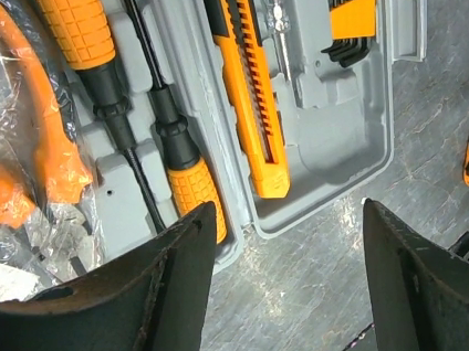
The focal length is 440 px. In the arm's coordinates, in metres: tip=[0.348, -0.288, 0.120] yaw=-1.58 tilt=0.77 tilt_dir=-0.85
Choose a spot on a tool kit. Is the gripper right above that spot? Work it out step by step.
Tool kit: at (217, 32)
Where the gripper would land: (186, 141)
Gap right in the picture ≈ 0.020 m
Gap up in the picture ≈ 0.051 m
Picture right, in the arm's axes = (cos(yaw), sin(yaw)) = (cos(-1.58), sin(-1.58)) = (-0.009, -1.000)
Picture up, in the arm's axes = (-sin(yaw), cos(yaw)) = (1.000, -0.009)
Move = gap right × picture right + gap up × picture up = 0.020 × (-0.009, -1.000) + 0.051 × (1.000, -0.009) = (0.051, -0.020) m
New position = tip + move = (0.348, -0.288) + (0.051, -0.020) = (0.399, -0.308) m
Length of the move = √(0.051² + (-0.020)²) = 0.055 m
Lined up (within 0.02 m)? 0.055 ≥ 0.02, so no
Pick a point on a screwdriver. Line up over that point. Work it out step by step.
Screwdriver: at (193, 185)
Where the gripper would land: (186, 141)
Gap right in the picture ≈ 0.000 m
Gap up in the picture ≈ -0.024 m
Picture right, in the arm's axes = (cos(yaw), sin(yaw)) = (cos(-1.58), sin(-1.58)) = (-0.009, -1.000)
Picture up, in the arm's axes = (-sin(yaw), cos(yaw)) = (1.000, -0.009)
Move = gap right × picture right + gap up × picture up = 0.000 × (-0.009, -1.000) + (-0.024) × (1.000, -0.009) = (-0.024, 0.000) m
New position = tip + move = (0.348, -0.288) + (-0.024, 0.000) = (0.324, -0.288) m
Length of the move = √((-0.024)² + 0.000²) = 0.024 m
Lined up to begin with (within 0.02 m)? 0.024 ≥ 0.02, so no
